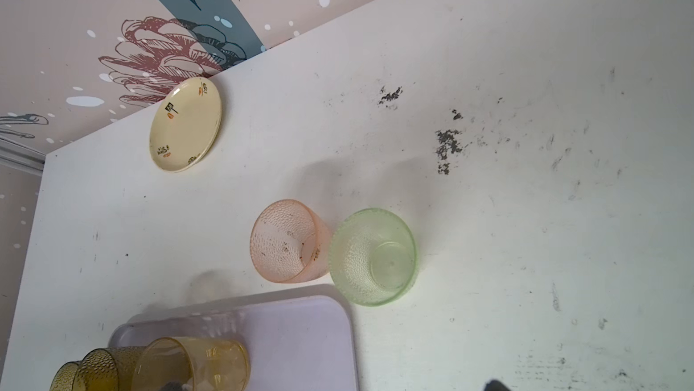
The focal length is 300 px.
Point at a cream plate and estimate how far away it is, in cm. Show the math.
Position in the image: (184, 126)
Opposite edges: (167, 171), (204, 78)
Span in pixels = √((204 - 167)² + (171 - 78)²) = 100 px
Physical span ≈ 15.0 cm
Distance from the camera = focal length × physical span / span in pixels = 300 × 15.0 / 100 = 45.0 cm
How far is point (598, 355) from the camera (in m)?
0.232
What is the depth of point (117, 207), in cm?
52.4
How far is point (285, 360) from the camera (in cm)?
33.4
